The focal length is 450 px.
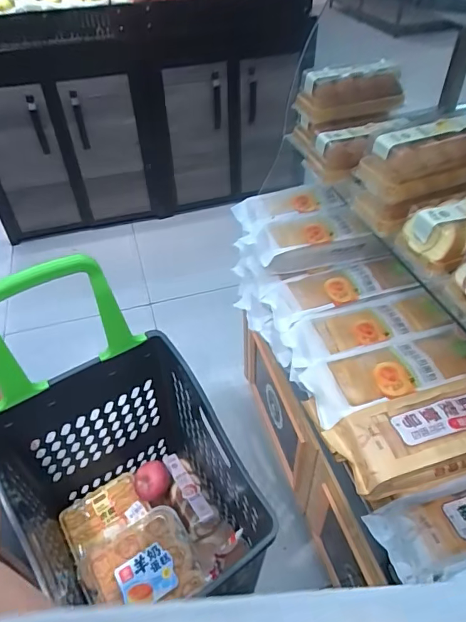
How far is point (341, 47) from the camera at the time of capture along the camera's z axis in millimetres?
1316

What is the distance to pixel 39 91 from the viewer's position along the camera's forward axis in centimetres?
236.7

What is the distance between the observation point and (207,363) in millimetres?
1879

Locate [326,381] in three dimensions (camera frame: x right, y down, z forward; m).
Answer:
(0.165, 0.124, 0.785)

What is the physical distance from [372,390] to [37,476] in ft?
2.328

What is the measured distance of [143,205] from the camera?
110.70 inches

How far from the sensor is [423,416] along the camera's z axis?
0.720 meters

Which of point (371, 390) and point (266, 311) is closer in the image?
point (371, 390)

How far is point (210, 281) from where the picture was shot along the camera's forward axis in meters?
2.254

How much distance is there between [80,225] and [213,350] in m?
1.365

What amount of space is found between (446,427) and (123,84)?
250.5cm

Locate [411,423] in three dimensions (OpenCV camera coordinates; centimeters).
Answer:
(28.4, 17.9, 71.2)

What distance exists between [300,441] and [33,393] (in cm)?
59.2

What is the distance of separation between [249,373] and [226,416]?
0.232m

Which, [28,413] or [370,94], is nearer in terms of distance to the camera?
[28,413]

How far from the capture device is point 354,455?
0.701 meters

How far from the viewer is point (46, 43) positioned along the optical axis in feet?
7.927

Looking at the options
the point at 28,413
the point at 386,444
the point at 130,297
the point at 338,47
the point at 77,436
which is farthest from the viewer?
the point at 130,297

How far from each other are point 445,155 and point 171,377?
688mm

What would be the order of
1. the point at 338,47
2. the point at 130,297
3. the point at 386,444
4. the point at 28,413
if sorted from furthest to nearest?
the point at 130,297
the point at 338,47
the point at 28,413
the point at 386,444

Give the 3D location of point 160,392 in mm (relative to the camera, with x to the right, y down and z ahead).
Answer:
(-171, 191, 1053)

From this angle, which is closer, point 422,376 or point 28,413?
point 422,376

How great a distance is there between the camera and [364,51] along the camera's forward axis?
52.46 inches
